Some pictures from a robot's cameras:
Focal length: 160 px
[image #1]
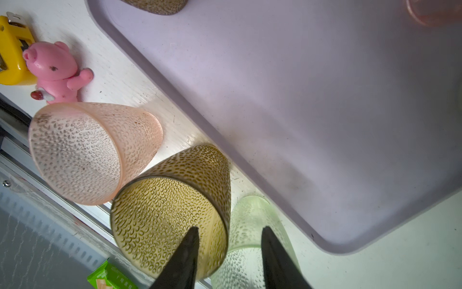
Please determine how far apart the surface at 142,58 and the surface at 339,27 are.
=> 183 mm
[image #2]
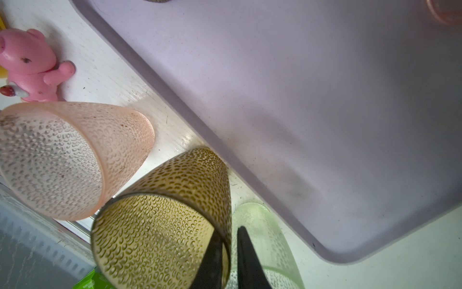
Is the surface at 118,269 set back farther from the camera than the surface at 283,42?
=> No
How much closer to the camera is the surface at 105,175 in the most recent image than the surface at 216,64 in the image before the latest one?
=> 57 mm
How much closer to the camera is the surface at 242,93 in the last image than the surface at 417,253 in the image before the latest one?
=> 45 mm
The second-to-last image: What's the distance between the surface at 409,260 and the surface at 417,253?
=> 12 mm
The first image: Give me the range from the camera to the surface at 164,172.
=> 96 mm
